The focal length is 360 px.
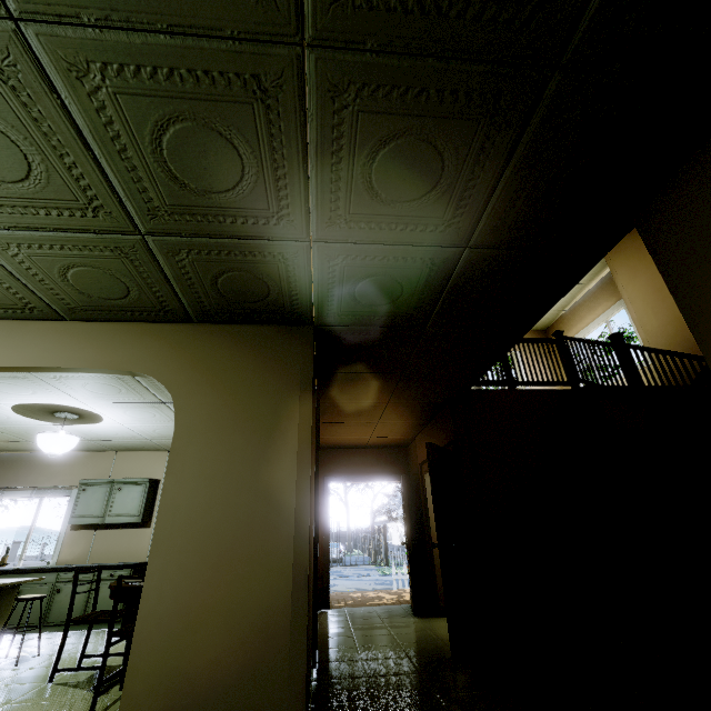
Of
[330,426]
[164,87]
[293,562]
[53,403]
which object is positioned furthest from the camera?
[330,426]

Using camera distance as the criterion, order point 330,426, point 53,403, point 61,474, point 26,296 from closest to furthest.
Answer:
1. point 26,296
2. point 53,403
3. point 330,426
4. point 61,474

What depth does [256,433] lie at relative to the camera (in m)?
2.64

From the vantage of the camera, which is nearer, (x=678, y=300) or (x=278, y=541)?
(x=678, y=300)

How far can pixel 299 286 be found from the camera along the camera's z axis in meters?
2.61

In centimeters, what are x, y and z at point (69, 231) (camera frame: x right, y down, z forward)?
(-168, -73, 208)

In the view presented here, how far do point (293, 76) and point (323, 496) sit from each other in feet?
22.5

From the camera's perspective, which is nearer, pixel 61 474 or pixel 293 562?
pixel 293 562

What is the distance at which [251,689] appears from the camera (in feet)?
6.57

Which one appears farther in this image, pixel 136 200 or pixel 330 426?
pixel 330 426

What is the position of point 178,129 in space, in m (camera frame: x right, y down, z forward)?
(-0.79, -1.01, 1.59)

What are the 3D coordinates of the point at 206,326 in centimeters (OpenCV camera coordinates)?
(-127, -25, 302)

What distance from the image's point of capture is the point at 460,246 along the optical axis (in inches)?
90.4

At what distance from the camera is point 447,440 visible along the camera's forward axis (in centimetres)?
508

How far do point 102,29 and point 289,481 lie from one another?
8.02 feet

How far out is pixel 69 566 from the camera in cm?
578

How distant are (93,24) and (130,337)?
2135 mm

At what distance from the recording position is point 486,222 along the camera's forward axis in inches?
83.8

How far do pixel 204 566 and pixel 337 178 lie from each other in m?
2.44

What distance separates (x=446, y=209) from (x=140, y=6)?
1.54 metres

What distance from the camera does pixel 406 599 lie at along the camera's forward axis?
695 cm

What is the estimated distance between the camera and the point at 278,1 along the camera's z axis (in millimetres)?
1221

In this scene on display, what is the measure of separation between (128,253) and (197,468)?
1.50 meters
